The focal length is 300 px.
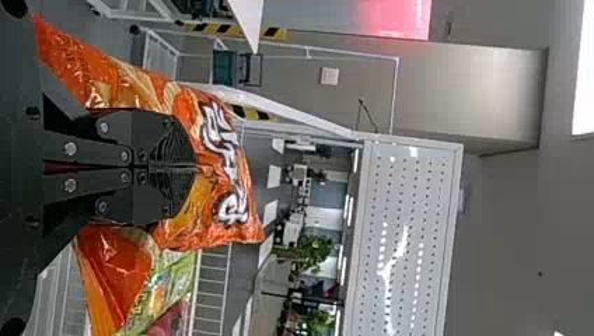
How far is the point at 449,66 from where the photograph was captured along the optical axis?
7.101 ft

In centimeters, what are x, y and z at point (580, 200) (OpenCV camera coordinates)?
(159.4, 19.2, 169.0)

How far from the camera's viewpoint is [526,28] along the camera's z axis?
239.6 centimetres

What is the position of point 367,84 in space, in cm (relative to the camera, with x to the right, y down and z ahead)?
(51.3, -59.7, 220.4)

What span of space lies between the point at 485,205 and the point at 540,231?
2.241ft

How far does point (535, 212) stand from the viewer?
2.022 meters

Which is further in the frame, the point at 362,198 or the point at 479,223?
the point at 479,223

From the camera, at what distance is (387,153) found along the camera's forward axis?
1.993 ft

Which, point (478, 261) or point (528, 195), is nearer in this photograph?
point (528, 195)

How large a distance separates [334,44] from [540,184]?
172.0 centimetres

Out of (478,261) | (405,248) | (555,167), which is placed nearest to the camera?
(405,248)

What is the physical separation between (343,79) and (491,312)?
213.2 cm

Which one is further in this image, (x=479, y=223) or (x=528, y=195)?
(x=479, y=223)

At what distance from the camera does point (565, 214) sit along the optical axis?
1.778 m

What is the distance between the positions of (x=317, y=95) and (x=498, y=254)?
6.168 feet

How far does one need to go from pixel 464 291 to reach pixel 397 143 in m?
2.822

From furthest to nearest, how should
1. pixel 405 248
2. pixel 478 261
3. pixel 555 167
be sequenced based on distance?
pixel 478 261 > pixel 555 167 > pixel 405 248

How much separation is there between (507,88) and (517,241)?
1092 millimetres

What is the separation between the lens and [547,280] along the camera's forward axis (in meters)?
1.840

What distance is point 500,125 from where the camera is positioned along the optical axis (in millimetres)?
2104

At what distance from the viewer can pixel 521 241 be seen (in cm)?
211.4

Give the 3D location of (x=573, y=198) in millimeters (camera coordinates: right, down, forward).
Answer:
(1597, 181, 1735)

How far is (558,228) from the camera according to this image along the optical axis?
1.809 metres
